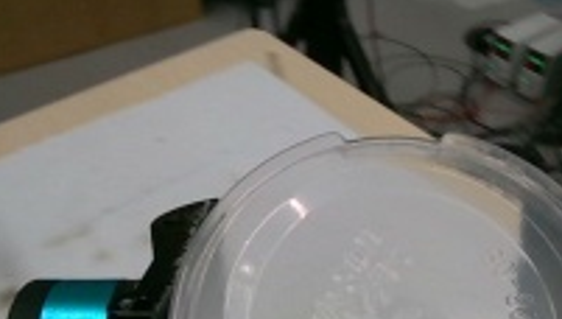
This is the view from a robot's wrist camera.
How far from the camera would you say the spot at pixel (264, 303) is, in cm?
8 centimetres from the camera.
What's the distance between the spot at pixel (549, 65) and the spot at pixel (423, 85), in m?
They're about 0.37 metres apart.
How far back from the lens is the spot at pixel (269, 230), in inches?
It's about 3 inches away.
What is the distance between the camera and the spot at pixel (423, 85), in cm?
188 centimetres or so.
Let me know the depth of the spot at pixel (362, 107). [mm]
It's roughly 661 millimetres from the lens.
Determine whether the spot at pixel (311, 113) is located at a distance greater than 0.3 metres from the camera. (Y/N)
Y
